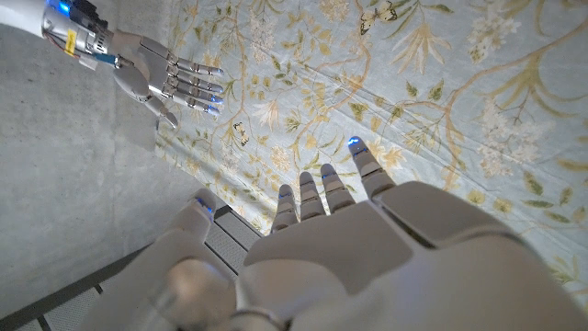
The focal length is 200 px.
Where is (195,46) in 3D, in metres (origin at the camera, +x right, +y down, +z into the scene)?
(-0.375, -0.453, 0.813)

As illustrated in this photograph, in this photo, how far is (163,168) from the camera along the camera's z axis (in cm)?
121.8

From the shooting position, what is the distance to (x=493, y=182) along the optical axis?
45.0cm

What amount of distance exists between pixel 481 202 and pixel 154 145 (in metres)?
1.334

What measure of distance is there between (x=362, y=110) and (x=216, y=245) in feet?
4.831

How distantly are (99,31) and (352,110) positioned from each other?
21.06 inches

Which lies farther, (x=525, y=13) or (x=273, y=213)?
(x=273, y=213)

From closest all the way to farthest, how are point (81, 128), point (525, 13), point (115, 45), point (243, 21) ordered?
point (115, 45) → point (525, 13) → point (243, 21) → point (81, 128)

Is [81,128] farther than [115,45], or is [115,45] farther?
[81,128]

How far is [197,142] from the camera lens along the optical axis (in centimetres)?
90.9

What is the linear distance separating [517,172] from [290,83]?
0.579 m

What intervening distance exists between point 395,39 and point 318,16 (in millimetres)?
217

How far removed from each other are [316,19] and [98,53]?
0.499m

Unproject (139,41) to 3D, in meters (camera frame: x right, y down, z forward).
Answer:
(-0.281, -0.220, 0.382)

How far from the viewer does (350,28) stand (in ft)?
1.746

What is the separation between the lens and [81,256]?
105.2 cm

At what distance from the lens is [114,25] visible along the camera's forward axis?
0.755 meters

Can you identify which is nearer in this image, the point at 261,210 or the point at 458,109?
the point at 458,109

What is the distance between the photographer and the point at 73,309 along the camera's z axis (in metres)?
1.007

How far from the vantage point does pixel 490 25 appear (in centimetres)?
41.3

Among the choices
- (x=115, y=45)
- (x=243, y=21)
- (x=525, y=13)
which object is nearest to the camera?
(x=115, y=45)

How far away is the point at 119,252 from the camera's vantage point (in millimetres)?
1241

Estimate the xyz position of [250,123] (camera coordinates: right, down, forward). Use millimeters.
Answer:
(-143, -157, 747)
